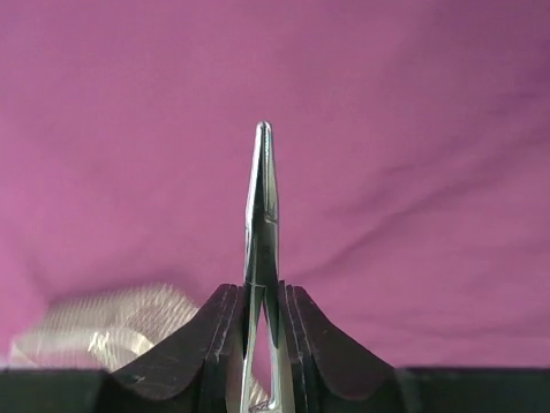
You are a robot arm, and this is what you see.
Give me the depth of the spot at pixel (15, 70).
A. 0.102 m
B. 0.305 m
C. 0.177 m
B
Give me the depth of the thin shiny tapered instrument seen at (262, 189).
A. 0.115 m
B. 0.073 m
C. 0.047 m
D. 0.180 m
A
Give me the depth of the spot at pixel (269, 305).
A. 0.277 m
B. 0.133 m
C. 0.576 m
B
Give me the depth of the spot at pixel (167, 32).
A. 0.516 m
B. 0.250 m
B
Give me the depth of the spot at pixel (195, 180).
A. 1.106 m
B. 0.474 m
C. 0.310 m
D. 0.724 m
C
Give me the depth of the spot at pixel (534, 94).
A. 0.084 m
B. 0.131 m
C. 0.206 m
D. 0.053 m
C
